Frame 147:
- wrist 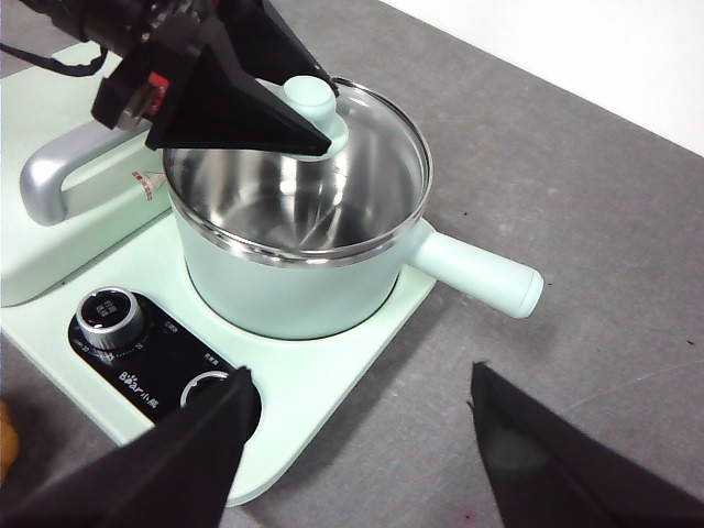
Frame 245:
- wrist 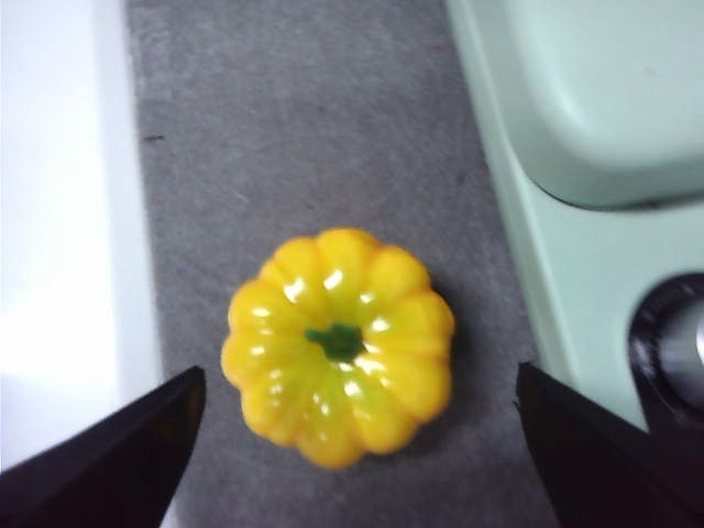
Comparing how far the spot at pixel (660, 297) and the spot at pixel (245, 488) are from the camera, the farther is the spot at pixel (245, 488).
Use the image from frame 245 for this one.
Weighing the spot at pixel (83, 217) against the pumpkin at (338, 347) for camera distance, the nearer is the pumpkin at (338, 347).
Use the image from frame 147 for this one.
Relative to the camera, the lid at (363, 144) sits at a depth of 13 in.
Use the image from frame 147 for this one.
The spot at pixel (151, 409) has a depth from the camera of 11 in.
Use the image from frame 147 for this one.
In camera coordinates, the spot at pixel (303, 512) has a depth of 12 in.
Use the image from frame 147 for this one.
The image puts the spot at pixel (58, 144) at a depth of 12 in.
